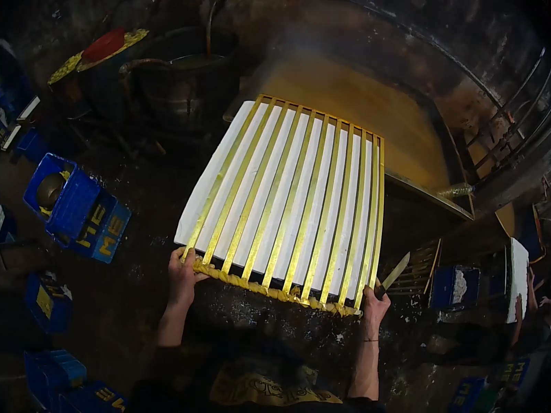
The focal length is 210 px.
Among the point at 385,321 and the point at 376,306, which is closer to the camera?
the point at 376,306

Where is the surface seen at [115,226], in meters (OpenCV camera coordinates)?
(-1.140, 0.140, 1.201)

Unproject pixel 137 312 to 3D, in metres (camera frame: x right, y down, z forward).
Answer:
(-1.004, 0.783, 1.176)

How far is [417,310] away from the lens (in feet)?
4.488

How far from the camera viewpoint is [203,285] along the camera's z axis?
4.311 ft

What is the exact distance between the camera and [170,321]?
33.3 centimetres

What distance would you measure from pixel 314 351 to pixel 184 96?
1705 millimetres

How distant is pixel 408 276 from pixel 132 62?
2.286 metres

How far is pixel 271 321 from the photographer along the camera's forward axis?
1.222 meters

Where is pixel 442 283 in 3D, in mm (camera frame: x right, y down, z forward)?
(1328, 594, 1197)

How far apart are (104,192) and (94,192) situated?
0.524ft

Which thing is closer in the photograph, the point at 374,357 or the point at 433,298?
the point at 374,357

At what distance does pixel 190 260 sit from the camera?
1.367ft

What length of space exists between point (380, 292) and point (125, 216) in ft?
5.364

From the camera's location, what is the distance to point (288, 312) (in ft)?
4.328

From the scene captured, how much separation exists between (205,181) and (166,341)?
1.287ft

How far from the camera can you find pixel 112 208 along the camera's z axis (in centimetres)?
114.4

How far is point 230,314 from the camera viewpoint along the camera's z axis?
1226 mm

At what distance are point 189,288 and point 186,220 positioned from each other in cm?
16.8

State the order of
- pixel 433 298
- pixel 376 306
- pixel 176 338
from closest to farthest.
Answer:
pixel 176 338 < pixel 376 306 < pixel 433 298

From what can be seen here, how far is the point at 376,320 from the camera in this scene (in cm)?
40.4

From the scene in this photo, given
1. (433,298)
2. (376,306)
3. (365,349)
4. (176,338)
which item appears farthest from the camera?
(433,298)

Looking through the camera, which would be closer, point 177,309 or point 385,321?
point 177,309
